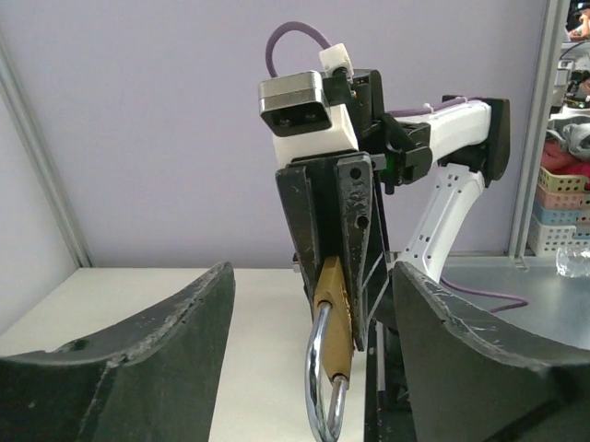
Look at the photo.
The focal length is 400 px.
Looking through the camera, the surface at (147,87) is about 32 inches away.
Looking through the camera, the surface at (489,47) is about 27 inches away.
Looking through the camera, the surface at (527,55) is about 27 inches away.
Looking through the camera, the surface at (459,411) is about 3 inches away.
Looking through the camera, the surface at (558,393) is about 2 inches away.
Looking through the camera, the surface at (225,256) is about 38 inches away.
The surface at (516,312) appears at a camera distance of 27 inches.
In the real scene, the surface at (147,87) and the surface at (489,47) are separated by 26 inches, point to point.
